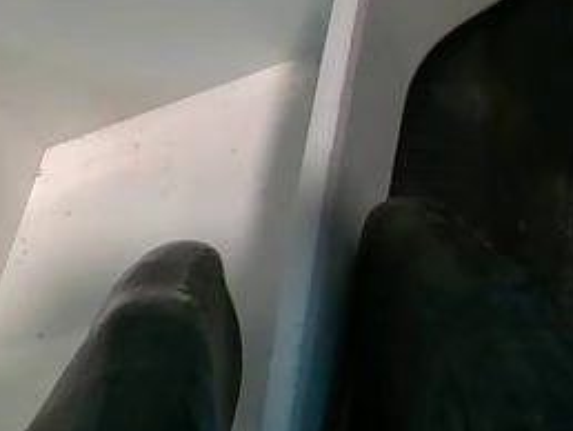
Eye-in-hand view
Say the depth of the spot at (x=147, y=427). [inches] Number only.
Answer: 2.6
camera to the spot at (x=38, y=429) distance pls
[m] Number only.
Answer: 0.071
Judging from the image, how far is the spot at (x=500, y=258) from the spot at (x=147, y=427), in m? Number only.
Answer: 0.037
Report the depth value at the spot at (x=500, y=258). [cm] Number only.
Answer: 8.5
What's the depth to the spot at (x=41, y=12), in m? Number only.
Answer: 0.123
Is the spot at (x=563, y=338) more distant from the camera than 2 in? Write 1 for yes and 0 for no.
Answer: 1
